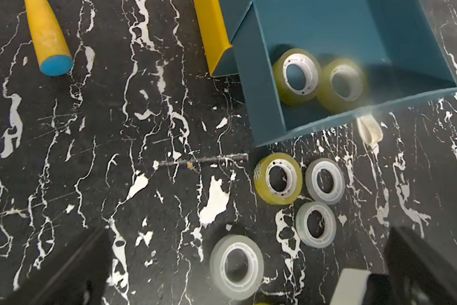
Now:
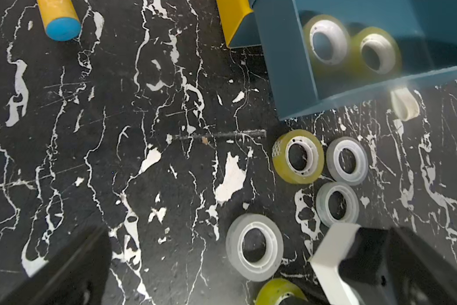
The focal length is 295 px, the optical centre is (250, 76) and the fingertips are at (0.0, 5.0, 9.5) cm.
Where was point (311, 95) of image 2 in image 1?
[279, 126]
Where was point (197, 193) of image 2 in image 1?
[182, 216]
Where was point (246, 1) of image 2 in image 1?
[226, 37]
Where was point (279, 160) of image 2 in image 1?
[260, 183]
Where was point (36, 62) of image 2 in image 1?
[30, 95]
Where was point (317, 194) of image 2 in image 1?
[296, 213]
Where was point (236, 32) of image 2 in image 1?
[218, 63]
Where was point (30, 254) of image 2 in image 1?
[22, 280]
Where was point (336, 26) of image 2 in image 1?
[308, 58]
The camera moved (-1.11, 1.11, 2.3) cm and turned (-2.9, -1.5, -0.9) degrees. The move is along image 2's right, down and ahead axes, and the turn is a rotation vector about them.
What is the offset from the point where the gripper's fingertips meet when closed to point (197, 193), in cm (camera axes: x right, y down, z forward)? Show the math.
Match in image 1: (182, 216)
Lens distortion: small
Corrected for the turn = (182, 216) rotated by (2.9, 1.5, 0.9) degrees = (189, 196)
Parallax in x = 189 − 197 = -8 px, too small to triangulate
Depth ≈ 25.9 cm
Right of the camera ≈ -4.7 cm
Down from the camera ≈ 9.6 cm
From the fingertips = (right, down, depth) − fingertips = (-4.7, 9.6, 25.9) − (0.0, 5.0, 9.5) = (-4.7, 4.6, 16.4) cm
Between the fingers? no
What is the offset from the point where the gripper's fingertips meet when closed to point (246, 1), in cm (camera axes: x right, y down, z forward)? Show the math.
Match in image 1: (226, 37)
Lens distortion: small, but non-square pixels can throw off triangulation
Depth ≈ 24.2 cm
Right of the camera ≈ -0.3 cm
Down from the camera ≈ -5.7 cm
From the fingertips = (right, down, depth) − fingertips = (-0.3, -5.7, 24.2) − (0.0, 5.0, 9.5) = (-0.3, -10.7, 14.7) cm
Between the fingers? no
